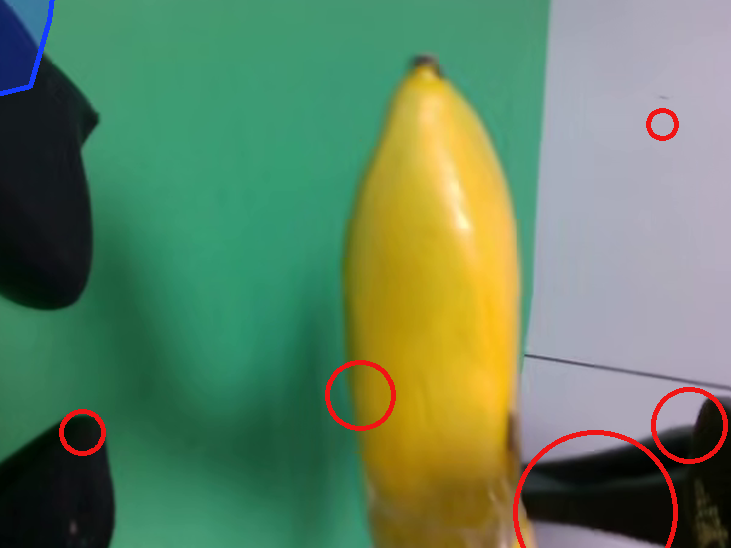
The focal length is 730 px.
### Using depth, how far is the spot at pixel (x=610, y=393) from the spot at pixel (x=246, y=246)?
about 16.6 inches

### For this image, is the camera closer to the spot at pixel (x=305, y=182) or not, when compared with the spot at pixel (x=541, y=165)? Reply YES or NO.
YES

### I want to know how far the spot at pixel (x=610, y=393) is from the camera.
about 24.6 inches

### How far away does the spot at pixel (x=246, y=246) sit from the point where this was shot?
about 12.3 inches

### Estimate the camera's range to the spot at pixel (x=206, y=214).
about 11.4 inches

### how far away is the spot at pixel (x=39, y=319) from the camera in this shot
about 9.0 inches

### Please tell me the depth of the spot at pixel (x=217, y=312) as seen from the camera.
about 11.8 inches

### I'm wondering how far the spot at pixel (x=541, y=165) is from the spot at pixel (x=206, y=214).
about 15.9 inches

